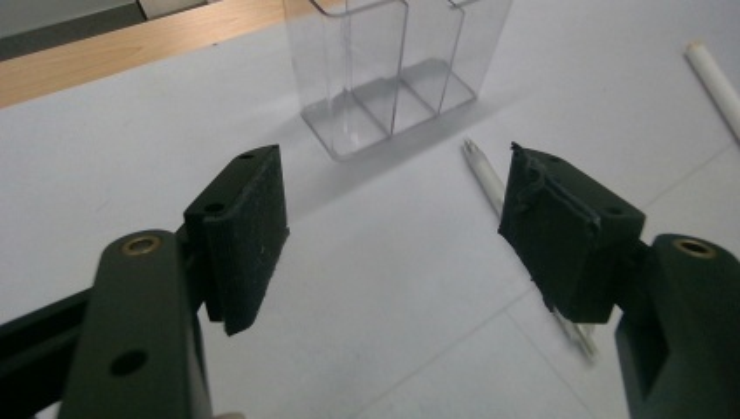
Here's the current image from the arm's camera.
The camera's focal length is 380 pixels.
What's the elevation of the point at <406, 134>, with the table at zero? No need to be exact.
0 cm.

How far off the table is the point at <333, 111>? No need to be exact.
4 cm.

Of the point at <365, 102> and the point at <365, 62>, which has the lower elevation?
The point at <365, 102>.

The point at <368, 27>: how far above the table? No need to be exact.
9 cm.

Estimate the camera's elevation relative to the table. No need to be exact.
19 cm.

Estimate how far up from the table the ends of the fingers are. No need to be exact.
11 cm.

